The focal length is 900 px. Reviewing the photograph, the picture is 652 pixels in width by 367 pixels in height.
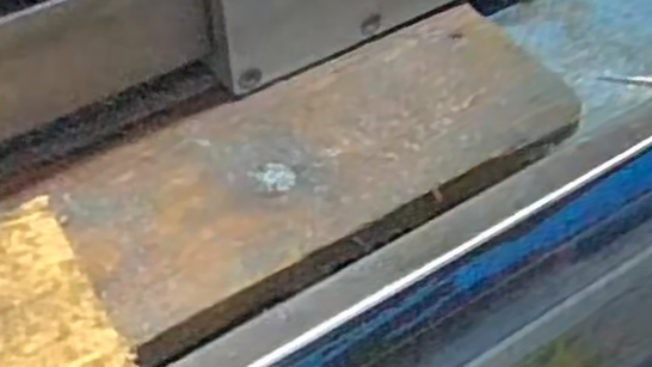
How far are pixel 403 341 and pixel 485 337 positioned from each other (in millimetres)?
78

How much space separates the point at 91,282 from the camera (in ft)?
1.33

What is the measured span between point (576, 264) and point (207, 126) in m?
0.22

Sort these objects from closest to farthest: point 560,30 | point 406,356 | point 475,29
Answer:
1. point 406,356
2. point 475,29
3. point 560,30

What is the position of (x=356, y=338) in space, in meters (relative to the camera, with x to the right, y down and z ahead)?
(0.014, 0.070, 0.405)

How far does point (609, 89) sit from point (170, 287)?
0.30m

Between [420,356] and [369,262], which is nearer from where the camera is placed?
[369,262]

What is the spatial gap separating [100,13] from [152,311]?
14.2cm

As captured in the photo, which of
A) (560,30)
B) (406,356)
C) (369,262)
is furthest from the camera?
(560,30)

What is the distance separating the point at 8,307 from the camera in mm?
394

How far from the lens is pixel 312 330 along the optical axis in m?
0.39

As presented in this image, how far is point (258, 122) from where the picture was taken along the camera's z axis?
473 millimetres

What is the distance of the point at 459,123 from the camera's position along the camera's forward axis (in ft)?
1.58

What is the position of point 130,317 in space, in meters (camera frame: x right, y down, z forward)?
(-0.086, 0.059, 0.396)

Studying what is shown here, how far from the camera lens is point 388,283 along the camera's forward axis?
401 mm

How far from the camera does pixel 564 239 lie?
47.7 centimetres

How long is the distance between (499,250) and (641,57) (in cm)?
21.1

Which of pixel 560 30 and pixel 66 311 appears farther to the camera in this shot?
pixel 560 30

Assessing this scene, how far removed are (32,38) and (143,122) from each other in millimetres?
83

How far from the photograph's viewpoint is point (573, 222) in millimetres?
466

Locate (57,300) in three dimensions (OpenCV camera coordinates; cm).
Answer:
(-11.9, 5.2, 39.7)

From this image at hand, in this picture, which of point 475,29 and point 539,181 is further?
point 475,29

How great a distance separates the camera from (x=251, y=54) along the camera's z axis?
0.47m
